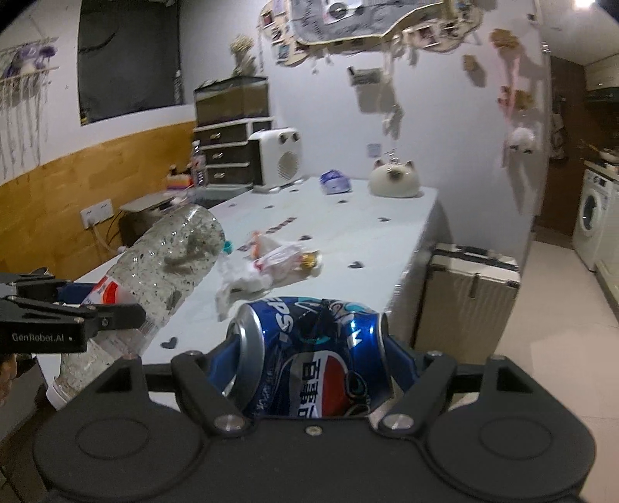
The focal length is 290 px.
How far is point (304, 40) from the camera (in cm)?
91.1
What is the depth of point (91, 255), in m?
1.021
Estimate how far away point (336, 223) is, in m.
0.733
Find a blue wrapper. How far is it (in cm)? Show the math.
Position in the image: (334, 182)
Opposite edges: (320, 184), (349, 179)
Span in pixels = √((349 − 320)² + (184 − 179)²) = 29 px
Actual span ≈ 10.1 cm
Distance from the camera = focal length × actual span / span in pixels = 290 × 10.1 / 29 = 101.0 cm
